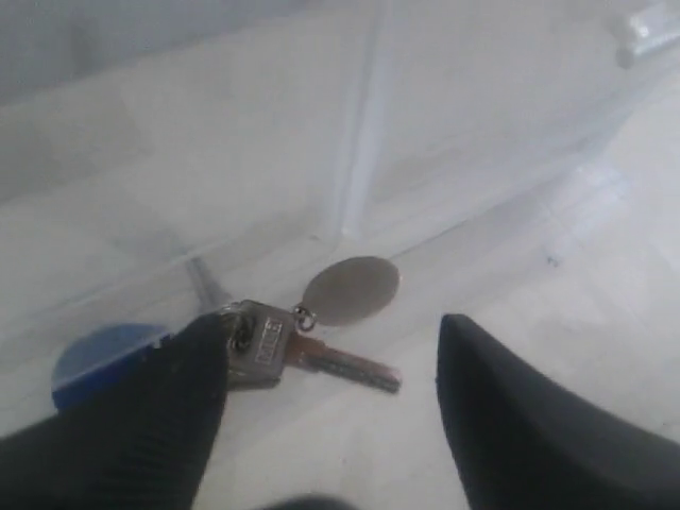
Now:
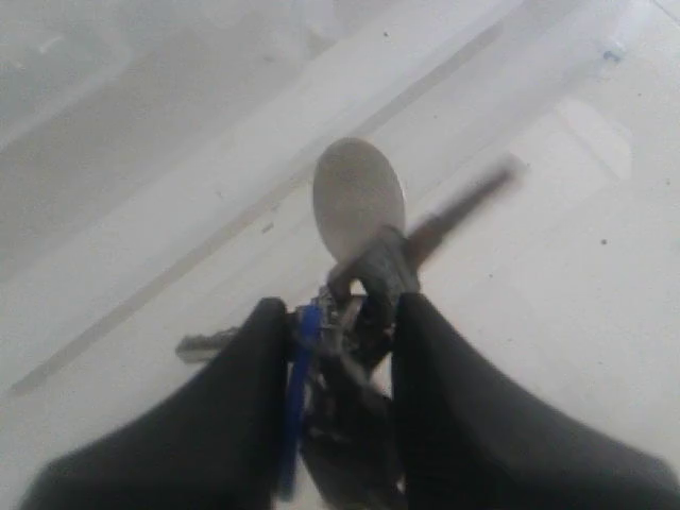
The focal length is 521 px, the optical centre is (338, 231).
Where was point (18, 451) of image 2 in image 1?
out of view
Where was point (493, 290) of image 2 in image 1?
out of view
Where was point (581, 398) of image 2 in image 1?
out of view
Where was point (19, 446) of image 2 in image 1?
out of view
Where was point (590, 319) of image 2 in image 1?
out of view
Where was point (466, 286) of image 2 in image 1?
out of view
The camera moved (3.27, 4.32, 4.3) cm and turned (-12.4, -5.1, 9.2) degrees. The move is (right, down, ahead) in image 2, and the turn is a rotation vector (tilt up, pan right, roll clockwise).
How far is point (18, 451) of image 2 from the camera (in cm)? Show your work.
In image 1: out of view, so can't triangulate
Estimated depth: about 20.7 cm
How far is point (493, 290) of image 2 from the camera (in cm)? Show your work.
In image 1: out of view, so can't triangulate
Estimated depth: about 21.1 cm
